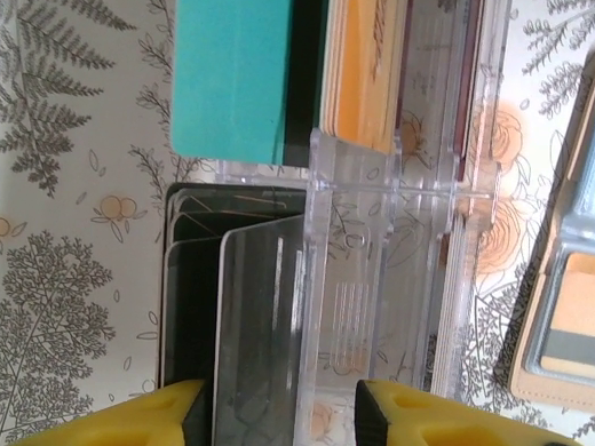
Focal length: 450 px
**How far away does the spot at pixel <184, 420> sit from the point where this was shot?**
7.1 centimeters.

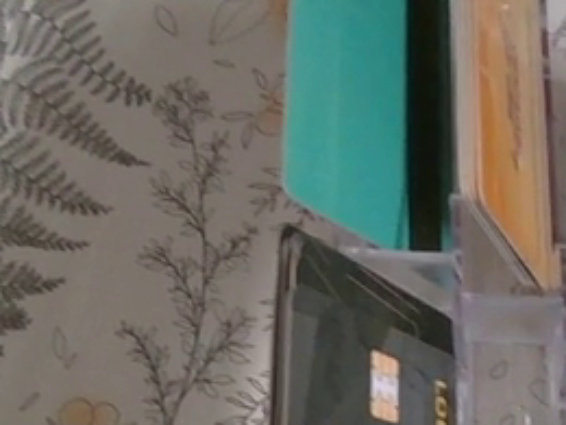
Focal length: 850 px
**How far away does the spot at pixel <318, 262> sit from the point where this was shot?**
13.0 centimeters.

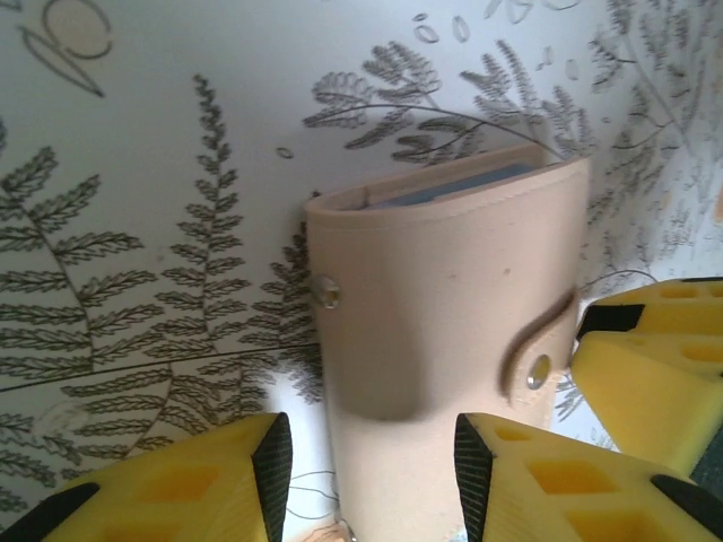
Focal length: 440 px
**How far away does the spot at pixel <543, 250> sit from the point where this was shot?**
10.4 centimeters.

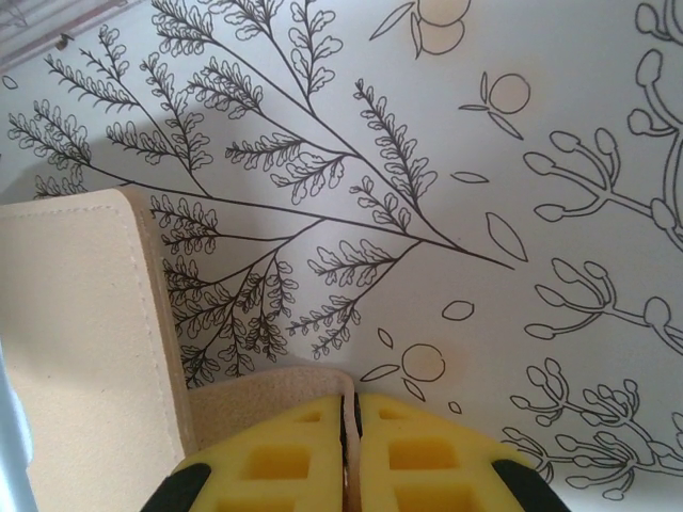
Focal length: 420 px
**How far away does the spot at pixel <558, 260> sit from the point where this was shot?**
7.7 centimeters.

